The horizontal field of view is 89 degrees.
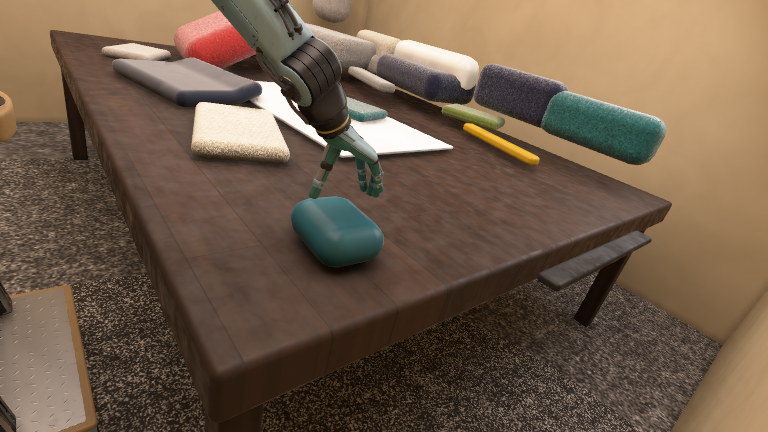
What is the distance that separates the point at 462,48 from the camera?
3.064 meters

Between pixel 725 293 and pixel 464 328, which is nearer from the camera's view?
pixel 464 328

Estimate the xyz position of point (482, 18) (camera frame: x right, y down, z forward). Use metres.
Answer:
(0.723, -1.449, 2.898)

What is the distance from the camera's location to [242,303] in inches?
23.15

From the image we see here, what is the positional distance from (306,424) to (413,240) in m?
0.717

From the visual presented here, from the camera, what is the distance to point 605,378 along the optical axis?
1655 millimetres

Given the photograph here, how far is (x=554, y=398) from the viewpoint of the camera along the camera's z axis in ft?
4.904

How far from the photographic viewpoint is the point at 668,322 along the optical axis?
85.16 inches

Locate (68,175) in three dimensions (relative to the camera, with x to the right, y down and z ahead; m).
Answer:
(-1.726, -0.221, 2.160)

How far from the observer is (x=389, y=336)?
0.685m

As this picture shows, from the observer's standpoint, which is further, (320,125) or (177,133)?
(177,133)

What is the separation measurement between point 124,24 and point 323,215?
9.651 ft

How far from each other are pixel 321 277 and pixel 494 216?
0.601 metres

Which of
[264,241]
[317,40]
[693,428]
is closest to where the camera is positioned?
[317,40]

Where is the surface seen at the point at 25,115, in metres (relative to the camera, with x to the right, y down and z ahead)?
(-2.394, -0.671, 2.637)

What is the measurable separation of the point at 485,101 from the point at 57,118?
9.470 feet

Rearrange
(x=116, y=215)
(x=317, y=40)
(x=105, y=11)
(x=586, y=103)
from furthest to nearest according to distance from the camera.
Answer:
(x=105, y=11)
(x=116, y=215)
(x=586, y=103)
(x=317, y=40)

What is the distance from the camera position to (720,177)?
1.996 m

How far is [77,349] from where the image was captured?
41.51 inches

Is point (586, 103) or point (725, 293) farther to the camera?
point (725, 293)

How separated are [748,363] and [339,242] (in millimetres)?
989

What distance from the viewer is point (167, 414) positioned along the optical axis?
3.688 feet

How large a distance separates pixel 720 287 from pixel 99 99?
9.411 ft
